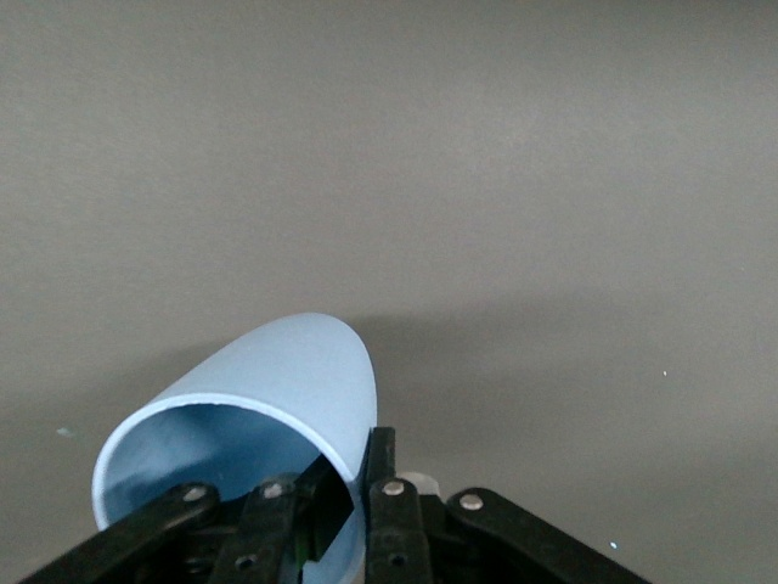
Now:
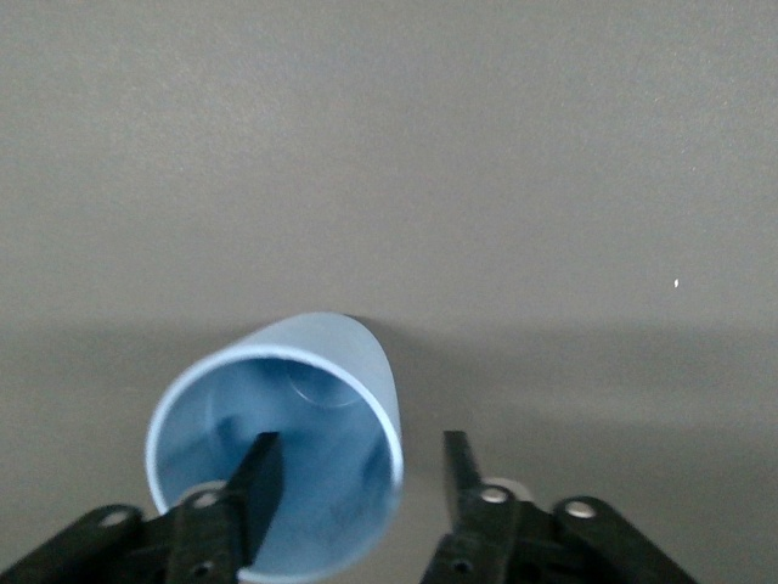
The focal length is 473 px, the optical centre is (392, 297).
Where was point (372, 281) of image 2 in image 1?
[500, 409]
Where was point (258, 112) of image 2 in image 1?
[418, 309]
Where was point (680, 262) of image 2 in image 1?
[664, 361]
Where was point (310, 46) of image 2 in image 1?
[451, 262]
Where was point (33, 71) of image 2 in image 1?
[241, 300]
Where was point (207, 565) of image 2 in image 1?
on the gripper
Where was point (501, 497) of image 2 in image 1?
on the gripper
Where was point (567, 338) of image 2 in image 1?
[613, 419]
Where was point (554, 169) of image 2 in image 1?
[598, 319]
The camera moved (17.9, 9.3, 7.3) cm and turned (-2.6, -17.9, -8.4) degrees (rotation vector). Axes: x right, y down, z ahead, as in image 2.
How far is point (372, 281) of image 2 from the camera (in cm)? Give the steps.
Same point in image 1: (500, 409)
Lens distortion: small
Corrected for the turn = (500, 409) rotated by (2.6, 17.9, 8.4) degrees = (651, 427)
Shift in x = 651 - 372 = 279 px
Pixels from centre = 651 - 392 = 259 px
Depth = (focal length · move right - pixels from centre · move ahead) / shift = (473 · 17.9 - 259 · 7.3) / 279 = (8466.7 - 1890.7) / 279 = 6576 / 279 = 23.6 cm
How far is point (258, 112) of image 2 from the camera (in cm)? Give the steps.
Same point in image 1: (418, 309)
Lens distortion: small
Corrected for the turn = (418, 309) rotated by (2.6, 17.9, 8.4) degrees = (573, 303)
Shift in x = 573 - 258 = 315 px
Pixels from centre = 573 - 392 = 181 px
Depth = (focal length · move right - pixels from centre · move ahead) / shift = (473 · 17.9 - 181 · 7.3) / 315 = (8466.7 - 1321.3) / 315 = 7145.4 / 315 = 22.7 cm
